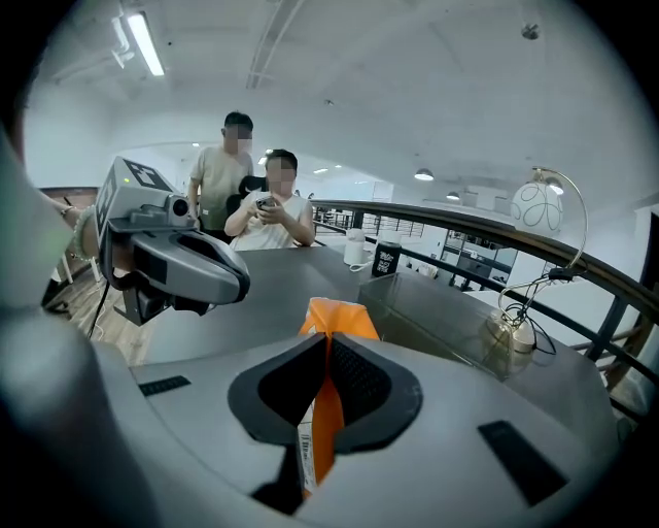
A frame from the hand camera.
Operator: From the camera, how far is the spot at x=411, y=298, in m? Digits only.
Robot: 0.396
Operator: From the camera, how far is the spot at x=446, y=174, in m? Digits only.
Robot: 4.057
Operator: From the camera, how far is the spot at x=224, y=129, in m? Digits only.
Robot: 0.645
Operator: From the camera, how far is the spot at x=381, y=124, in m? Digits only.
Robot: 2.931
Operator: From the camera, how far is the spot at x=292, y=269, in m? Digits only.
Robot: 0.497
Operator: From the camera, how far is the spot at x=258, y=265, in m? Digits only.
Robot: 0.495
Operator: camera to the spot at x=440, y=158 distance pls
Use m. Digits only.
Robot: 3.473
